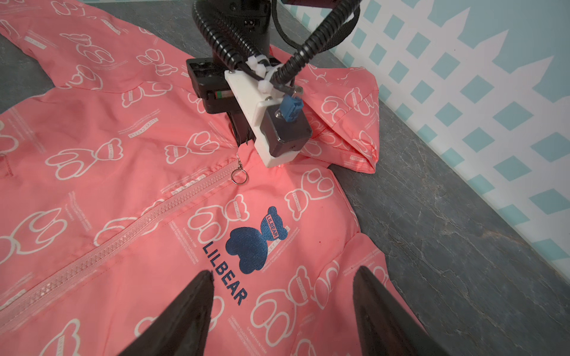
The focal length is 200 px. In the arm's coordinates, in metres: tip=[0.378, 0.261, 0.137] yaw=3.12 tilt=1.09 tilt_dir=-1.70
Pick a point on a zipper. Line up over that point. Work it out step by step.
Zipper: at (70, 276)
Going straight down, the gripper lands at: (255, 306)
Gap right in the image ~ -0.165 m
Gap up in the image ~ 0.018 m
Image right, in the arm's axes = (cos(yaw), sin(yaw)) = (cos(3.12), sin(3.12)) = (-1.000, 0.022)
Image up, in the arm's axes = (-sin(yaw), cos(yaw)) = (-0.022, -1.000)
Move = gap right * image right + gap up * image up = -0.165 * (-1.000, 0.022) + 0.018 * (-0.022, -1.000) = (0.165, -0.022) m
Target = tip + move = (0.378, 0.261) + (0.165, -0.022) = (0.543, 0.239) m
Distance to move = sqrt(0.165**2 + (-0.022)**2) = 0.166 m
Already lined up (within 0.02 m)? 0.166 >= 0.02, so no
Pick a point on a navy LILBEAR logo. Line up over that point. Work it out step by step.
Navy LILBEAR logo: at (246, 244)
Going straight down, the gripper lands at: (255, 306)
Gap right in the image ~ -0.015 m
Gap up in the image ~ 0.055 m
Image right, in the arm's axes = (cos(yaw), sin(yaw)) = (cos(3.12), sin(3.12)) = (-1.000, 0.022)
Image up, in the arm's axes = (-sin(yaw), cos(yaw)) = (-0.022, -1.000)
Move = gap right * image right + gap up * image up = -0.015 * (-1.000, 0.022) + 0.055 * (-0.022, -1.000) = (0.014, -0.055) m
Target = tip + move = (0.378, 0.261) + (0.014, -0.055) = (0.392, 0.206) m
Distance to move = sqrt(0.014**2 + (-0.055)**2) = 0.057 m
Already lined up (within 0.02 m)? 0.057 >= 0.02, so no
